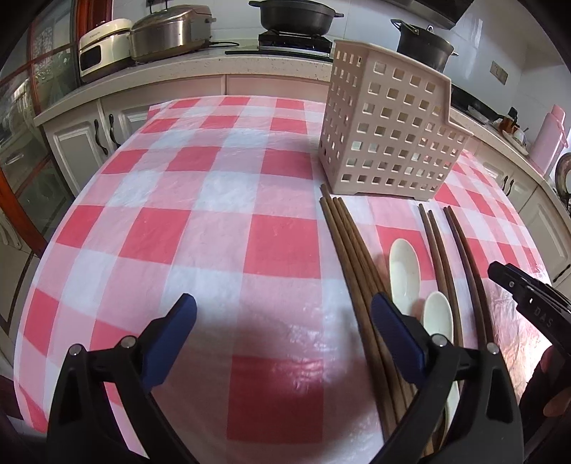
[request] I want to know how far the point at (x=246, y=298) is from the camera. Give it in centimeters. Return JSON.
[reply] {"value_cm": 14.3}
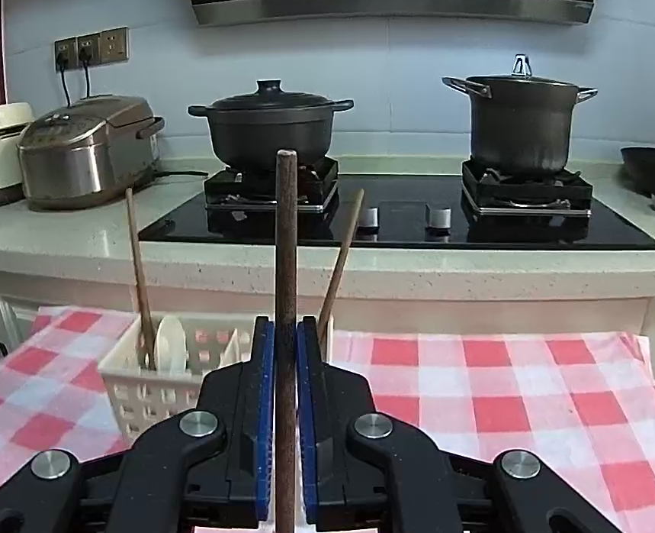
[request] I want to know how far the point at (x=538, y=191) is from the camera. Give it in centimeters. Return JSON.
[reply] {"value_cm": 72.2}
